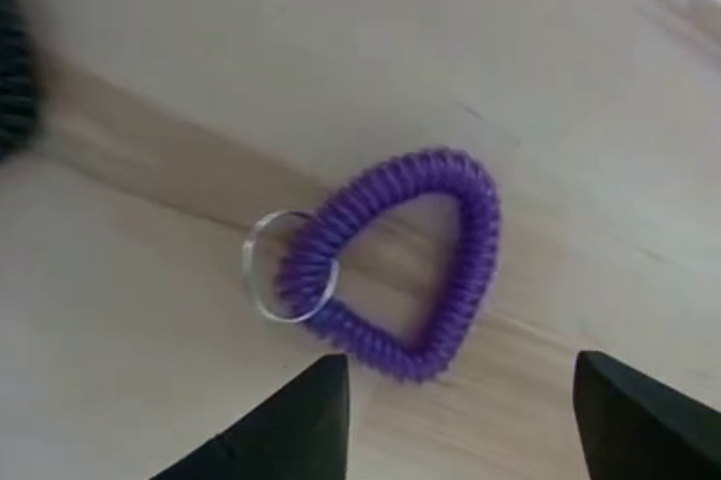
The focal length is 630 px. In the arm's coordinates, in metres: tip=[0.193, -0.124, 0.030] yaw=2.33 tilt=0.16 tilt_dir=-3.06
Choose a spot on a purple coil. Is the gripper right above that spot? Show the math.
Purple coil: pixel (438, 170)
Going straight down, the gripper lands at: (443, 319)
Gap right in the picture: about -0.002 m
Gap up in the picture: about 0.035 m
Picture right, in the arm's axes = (cos(yaw), sin(yaw)) = (cos(2.33), sin(2.33)) = (-0.688, 0.725)
Picture up, in the arm's axes = (-sin(yaw), cos(yaw)) = (-0.725, -0.688)
Move = gap right * picture right + gap up * picture up = -0.002 * (-0.688, 0.725) + 0.035 * (-0.725, -0.688) = (-0.024, -0.026) m
Target = tip + move = (0.193, -0.124) + (-0.024, -0.026) = (0.169, -0.150) m
Distance to move = sqrt((-0.024)^2 + (-0.026)^2) = 0.035 m
Lined up (within 0.02 m)? 0.035 >= 0.02, so no
